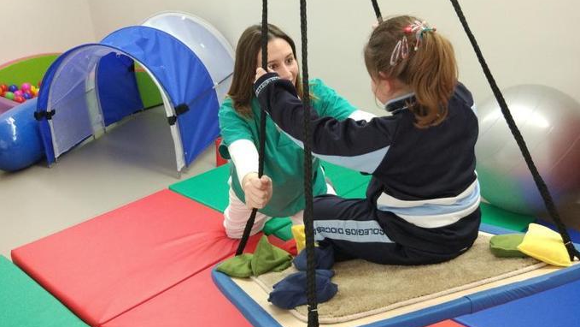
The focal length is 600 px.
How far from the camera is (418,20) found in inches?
59.9

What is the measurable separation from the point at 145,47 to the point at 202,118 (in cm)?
62

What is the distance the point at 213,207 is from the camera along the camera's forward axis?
3.32m

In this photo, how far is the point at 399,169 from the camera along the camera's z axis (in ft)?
5.18

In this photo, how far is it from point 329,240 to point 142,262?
1281mm

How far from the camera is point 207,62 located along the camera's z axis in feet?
14.2

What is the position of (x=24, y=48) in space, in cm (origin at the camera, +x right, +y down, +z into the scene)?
(-253, -110, 566)

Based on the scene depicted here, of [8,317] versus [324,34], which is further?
[324,34]

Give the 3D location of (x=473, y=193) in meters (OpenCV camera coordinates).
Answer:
(0.52, 0.08, 1.69)

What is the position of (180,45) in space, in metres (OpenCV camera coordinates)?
(-0.76, -0.82, 4.12)

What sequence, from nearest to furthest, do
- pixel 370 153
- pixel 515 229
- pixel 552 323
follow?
1. pixel 370 153
2. pixel 552 323
3. pixel 515 229

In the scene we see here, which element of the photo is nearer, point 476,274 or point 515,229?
point 476,274

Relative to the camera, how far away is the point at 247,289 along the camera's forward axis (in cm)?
172

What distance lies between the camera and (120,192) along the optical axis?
383cm

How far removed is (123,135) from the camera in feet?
15.7

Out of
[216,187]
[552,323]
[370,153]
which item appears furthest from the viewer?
[216,187]

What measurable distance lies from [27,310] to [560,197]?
243 cm

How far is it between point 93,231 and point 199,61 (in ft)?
5.02

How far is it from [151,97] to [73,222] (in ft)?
6.69

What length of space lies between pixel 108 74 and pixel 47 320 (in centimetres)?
270

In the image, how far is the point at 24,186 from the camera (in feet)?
13.2

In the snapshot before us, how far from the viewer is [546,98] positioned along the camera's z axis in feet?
9.01

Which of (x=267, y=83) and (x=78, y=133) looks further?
(x=78, y=133)
